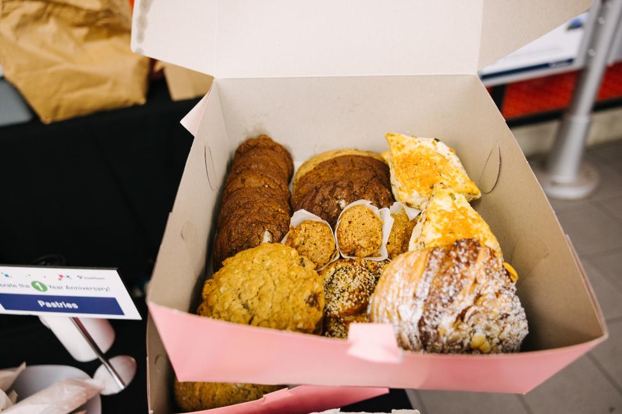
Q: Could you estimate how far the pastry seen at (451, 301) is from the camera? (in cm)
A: Roughly 34.8 centimeters.
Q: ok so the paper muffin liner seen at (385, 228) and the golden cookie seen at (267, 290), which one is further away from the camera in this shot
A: The paper muffin liner.
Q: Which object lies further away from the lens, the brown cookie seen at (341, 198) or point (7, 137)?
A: Point (7, 137).
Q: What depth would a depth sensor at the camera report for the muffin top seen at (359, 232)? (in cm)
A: Roughly 44.9 centimeters.
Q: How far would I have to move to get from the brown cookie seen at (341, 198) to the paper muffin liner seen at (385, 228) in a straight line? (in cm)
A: Roughly 5.4 centimeters.
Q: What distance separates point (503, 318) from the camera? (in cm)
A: Roughly 35.3 centimeters.
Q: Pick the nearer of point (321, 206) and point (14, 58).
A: Point (321, 206).
